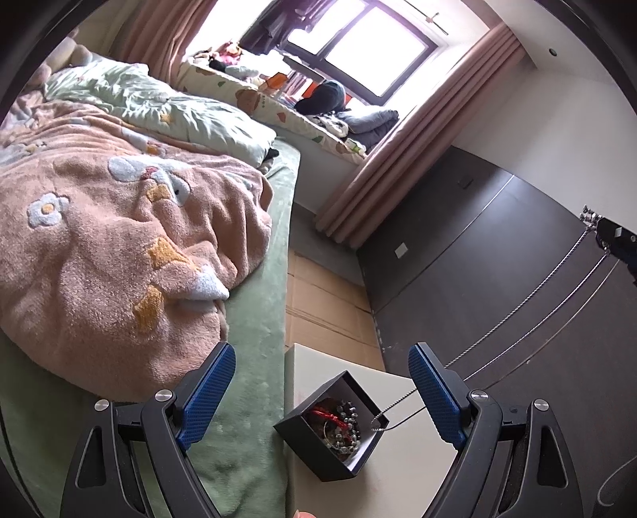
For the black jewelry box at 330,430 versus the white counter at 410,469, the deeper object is the white counter.
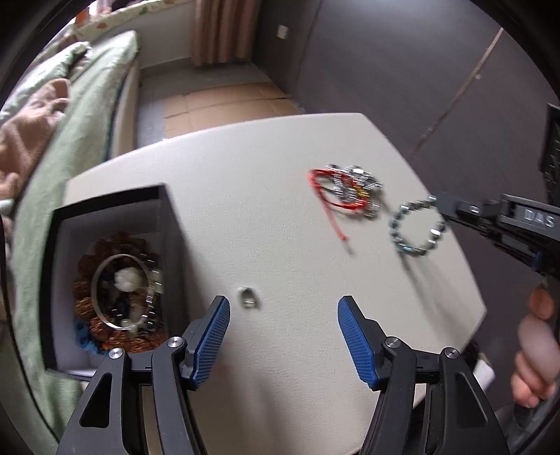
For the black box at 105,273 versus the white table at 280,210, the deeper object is the white table.
